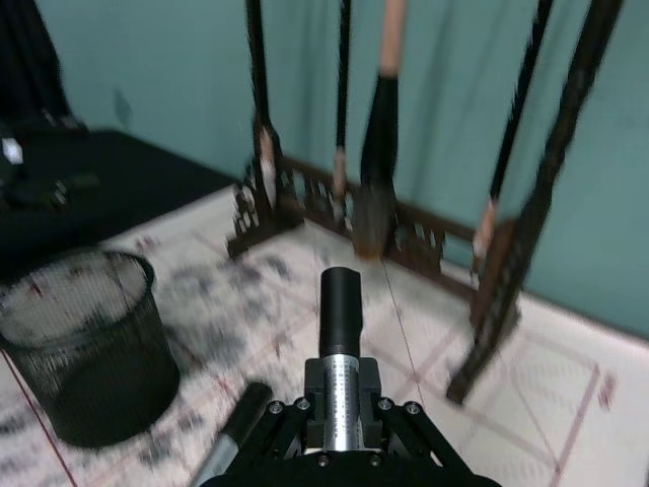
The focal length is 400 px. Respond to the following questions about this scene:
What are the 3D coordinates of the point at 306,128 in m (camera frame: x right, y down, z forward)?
(-0.018, -0.139, 0.480)

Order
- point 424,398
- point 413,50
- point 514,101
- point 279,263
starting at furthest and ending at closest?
point 279,263 > point 413,50 > point 424,398 > point 514,101

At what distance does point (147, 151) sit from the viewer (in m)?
0.685

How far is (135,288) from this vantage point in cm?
27.7

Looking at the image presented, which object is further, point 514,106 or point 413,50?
point 413,50

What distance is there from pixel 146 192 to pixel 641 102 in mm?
543

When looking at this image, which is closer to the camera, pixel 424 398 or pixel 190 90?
pixel 424 398

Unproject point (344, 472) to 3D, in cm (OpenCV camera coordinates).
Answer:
(0.6, 6.1, 10.7)

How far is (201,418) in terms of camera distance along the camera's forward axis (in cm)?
27.1

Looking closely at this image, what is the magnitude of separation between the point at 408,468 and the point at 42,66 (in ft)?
3.396

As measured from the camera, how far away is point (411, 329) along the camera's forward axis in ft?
1.107

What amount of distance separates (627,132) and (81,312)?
41.9 centimetres

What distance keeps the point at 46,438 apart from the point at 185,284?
0.538 feet

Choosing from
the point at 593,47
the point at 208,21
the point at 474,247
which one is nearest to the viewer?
the point at 593,47

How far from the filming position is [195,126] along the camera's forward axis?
0.627m

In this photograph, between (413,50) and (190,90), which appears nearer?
(413,50)

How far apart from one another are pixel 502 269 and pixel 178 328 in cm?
25.8

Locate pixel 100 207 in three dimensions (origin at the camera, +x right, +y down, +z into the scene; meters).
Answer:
(-0.287, -0.047, 0.515)

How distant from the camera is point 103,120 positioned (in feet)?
2.692

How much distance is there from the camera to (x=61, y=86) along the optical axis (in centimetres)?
87.6

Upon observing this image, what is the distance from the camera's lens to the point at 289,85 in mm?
470

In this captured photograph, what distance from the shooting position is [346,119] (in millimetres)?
294

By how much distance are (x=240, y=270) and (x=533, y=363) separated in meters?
0.274
